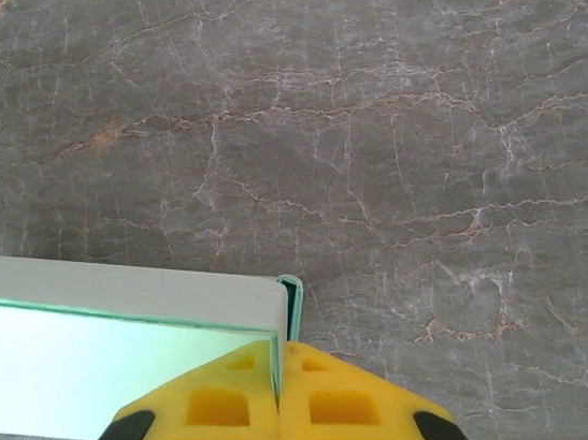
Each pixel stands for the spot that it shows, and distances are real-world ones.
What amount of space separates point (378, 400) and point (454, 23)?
0.696ft

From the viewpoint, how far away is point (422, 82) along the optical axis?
215mm

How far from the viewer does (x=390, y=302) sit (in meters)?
0.201

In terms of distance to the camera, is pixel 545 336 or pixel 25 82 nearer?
pixel 545 336

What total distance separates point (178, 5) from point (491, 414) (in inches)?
10.32

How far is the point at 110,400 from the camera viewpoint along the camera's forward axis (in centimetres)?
9.8

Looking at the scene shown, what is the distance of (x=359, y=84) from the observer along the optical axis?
0.217 m

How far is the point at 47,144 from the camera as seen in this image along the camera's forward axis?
22.6 cm

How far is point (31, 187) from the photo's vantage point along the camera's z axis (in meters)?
0.223

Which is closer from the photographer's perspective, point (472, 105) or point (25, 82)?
point (472, 105)

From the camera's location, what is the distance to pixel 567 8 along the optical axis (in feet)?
0.706

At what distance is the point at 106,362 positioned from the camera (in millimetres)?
93

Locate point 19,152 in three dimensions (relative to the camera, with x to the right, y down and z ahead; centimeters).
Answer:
(-15.2, -3.7, 22.6)

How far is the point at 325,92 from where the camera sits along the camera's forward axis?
21.8 centimetres

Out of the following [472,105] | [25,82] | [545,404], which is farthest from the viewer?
[25,82]

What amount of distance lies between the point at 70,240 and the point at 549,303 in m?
0.237

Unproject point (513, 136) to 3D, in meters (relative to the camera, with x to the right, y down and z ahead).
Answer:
(0.108, -0.041, 0.208)

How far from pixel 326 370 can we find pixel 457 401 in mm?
143

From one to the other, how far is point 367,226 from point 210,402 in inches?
5.74

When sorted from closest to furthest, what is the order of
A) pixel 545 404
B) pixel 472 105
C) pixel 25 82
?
pixel 545 404
pixel 472 105
pixel 25 82

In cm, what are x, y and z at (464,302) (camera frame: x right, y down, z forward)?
(7.9, 3.8, 19.8)

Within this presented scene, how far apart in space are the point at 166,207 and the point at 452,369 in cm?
15.8
